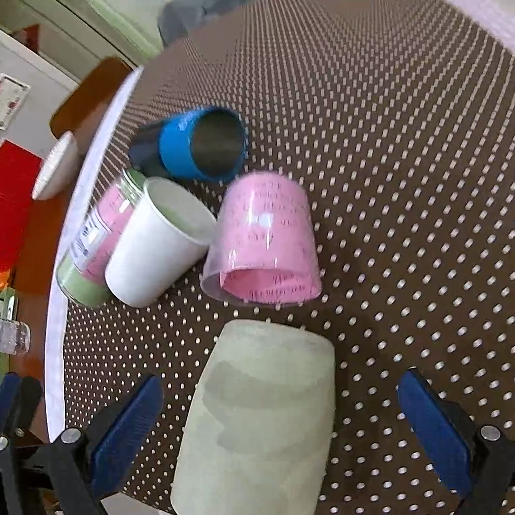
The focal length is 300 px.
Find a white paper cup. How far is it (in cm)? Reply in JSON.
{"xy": [155, 248], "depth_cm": 18.8}
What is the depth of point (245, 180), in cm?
16.7
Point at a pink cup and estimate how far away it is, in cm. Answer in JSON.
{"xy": [265, 245], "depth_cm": 14.5}
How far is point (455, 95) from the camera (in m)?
0.170
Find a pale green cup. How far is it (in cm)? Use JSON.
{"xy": [259, 430], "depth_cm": 11.3}
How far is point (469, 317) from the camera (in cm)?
14.1
